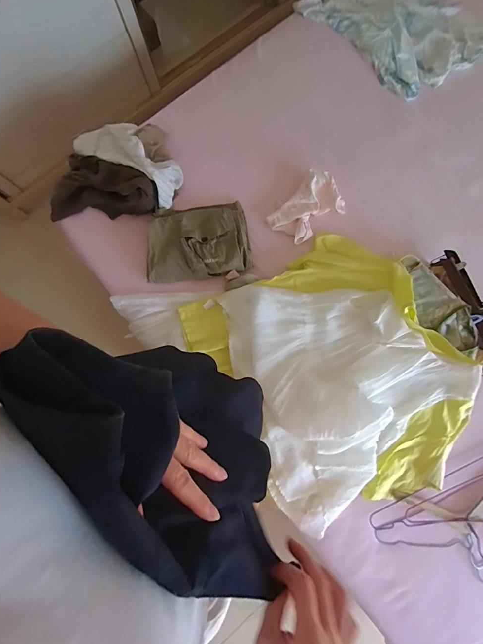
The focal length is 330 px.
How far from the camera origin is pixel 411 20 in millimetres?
964

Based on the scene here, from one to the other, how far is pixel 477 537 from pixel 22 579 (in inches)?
38.62

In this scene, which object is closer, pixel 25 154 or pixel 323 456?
pixel 323 456

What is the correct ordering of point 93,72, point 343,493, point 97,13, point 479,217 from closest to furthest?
point 343,493 < point 479,217 < point 97,13 < point 93,72

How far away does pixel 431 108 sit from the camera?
947mm

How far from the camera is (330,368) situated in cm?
80.6

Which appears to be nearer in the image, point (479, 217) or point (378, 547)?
point (378, 547)

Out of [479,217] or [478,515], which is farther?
[479,217]

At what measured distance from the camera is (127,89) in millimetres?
1342

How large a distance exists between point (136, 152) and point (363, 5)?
86.3 cm

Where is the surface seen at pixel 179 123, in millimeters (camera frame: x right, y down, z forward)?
(-200, -648, 1042)

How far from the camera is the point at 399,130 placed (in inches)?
38.25

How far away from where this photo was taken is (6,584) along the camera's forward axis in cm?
16.3

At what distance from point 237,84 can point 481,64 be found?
748 mm

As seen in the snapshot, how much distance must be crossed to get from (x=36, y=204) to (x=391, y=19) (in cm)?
148.6

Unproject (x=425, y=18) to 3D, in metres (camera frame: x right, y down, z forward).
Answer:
(0.580, -0.957, 0.966)

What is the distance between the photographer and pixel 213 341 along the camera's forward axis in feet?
2.752

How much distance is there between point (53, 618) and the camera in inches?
6.58

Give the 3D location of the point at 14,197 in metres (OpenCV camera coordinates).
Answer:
(-0.937, -0.517, 1.365)

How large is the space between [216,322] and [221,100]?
2.435 feet

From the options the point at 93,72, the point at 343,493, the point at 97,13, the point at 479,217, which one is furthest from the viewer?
the point at 93,72

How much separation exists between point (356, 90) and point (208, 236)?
26.69 inches

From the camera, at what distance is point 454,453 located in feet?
2.670
